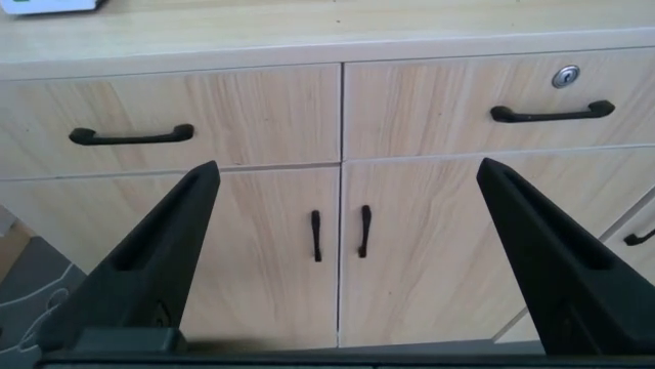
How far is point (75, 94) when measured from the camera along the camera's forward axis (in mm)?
332

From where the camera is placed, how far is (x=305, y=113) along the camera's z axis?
0.369 meters

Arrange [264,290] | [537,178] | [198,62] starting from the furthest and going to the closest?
[264,290], [537,178], [198,62]

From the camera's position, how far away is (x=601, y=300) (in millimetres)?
67

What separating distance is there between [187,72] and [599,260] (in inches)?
13.32

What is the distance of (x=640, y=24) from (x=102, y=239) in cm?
77.0

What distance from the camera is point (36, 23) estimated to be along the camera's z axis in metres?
0.356

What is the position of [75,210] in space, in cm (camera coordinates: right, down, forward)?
(-36.7, 3.7, 48.9)

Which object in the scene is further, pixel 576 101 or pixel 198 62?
pixel 576 101

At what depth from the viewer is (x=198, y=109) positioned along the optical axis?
1.163ft

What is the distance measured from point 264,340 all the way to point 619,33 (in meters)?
1.010

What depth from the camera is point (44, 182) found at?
43.4 cm

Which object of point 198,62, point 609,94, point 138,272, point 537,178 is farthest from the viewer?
point 537,178

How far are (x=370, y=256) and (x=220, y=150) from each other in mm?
380

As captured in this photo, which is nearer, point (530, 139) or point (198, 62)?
point (198, 62)

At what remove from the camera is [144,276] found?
0.073 m

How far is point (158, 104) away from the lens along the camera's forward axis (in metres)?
0.345

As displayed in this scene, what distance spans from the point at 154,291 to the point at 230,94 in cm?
30.0

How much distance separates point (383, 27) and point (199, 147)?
0.246 meters

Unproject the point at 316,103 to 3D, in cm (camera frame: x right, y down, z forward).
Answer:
(-0.9, -8.9, 36.1)

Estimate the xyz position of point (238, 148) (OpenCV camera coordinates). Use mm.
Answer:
(-104, -45, 404)

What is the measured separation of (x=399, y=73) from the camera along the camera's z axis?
342 millimetres

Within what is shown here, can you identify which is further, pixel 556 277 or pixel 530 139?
pixel 530 139
